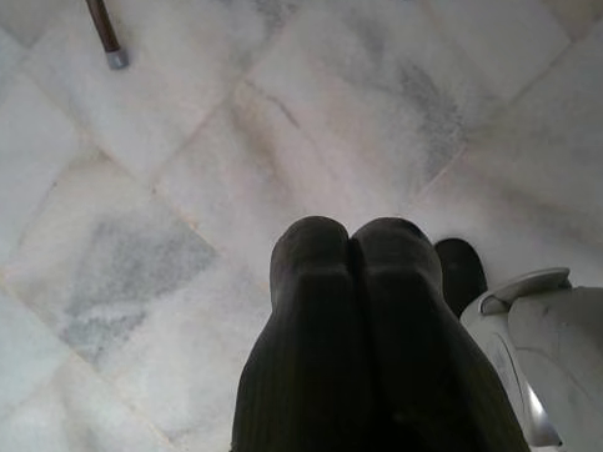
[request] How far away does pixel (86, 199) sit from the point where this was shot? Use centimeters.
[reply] About 68.5 cm
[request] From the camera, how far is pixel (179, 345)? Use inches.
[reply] About 26.3 in
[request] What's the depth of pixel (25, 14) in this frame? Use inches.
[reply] About 27.4 in
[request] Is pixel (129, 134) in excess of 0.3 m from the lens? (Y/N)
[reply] Y
